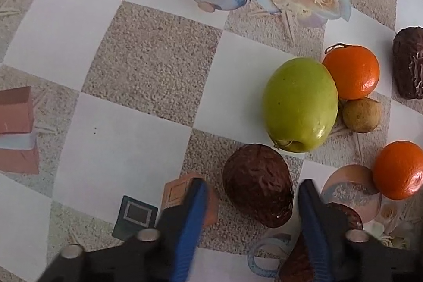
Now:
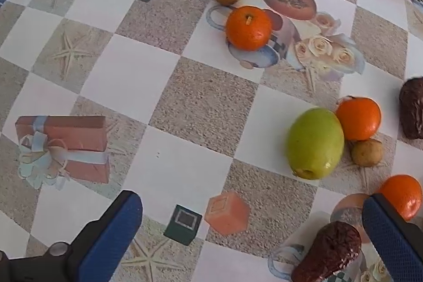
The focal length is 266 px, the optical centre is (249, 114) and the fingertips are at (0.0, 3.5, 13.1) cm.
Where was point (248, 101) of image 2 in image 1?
[209, 52]
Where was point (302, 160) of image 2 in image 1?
[287, 128]
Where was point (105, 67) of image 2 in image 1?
[33, 25]
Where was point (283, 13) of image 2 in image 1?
out of view
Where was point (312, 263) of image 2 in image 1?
[304, 258]
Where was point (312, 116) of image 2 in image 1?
[296, 68]
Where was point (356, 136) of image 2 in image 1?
[351, 94]
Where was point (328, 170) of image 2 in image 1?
[322, 139]
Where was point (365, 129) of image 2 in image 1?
[362, 84]
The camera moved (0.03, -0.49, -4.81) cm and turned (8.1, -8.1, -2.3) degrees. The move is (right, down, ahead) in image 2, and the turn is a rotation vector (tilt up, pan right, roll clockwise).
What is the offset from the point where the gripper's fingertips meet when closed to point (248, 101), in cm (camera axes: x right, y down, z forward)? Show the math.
Match in image 1: (209, 52)
Lens distortion: too large to triangulate
Depth by eye ~ 20.6 cm
Right of the camera = (x - centre x) * depth / focal length = (248 - 249) * 20.6 / 266 = -0.1 cm
Down from the camera = (y - centre y) * depth / focal length = (101 - 114) * 20.6 / 266 = -1.0 cm
From the fingertips = (right, down, depth) - fingertips = (-0.1, -1.0, 20.6) - (0.0, 3.5, 13.1) = (-0.1, -4.5, 7.5) cm
Would the fingertips close on that exact spot? no
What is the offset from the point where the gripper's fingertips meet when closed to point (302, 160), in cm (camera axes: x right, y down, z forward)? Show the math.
Match in image 1: (287, 128)
Lens distortion: small
Corrected for the turn = (287, 128) rotated by (-8.1, 8.1, 2.3) degrees = (326, 170)
Disparity in x = 326 - 302 = 24 px
Pixels from centre = 326 - 249 = 77 px
Depth = (focal length * move right - pixels from centre * move ahead) / disparity = (266 * 0.03 - 77 * (-4.81)) / 24 = (7.98 - (-370.37)) / 24 = 378.35 / 24 = 15.8 cm
Right of the camera = (x - centre x) * depth / focal length = (302 - 249) * 15.8 / 266 = 3.1 cm
Down from the camera = (y - centre y) * depth / focal length = (160 - 114) * 15.8 / 266 = 2.7 cm
From the fingertips = (right, down, depth) - fingertips = (3.1, 2.7, 15.8) - (0.0, 3.5, 13.1) = (3.1, -0.8, 2.7) cm
Would the fingertips close on that exact spot? no
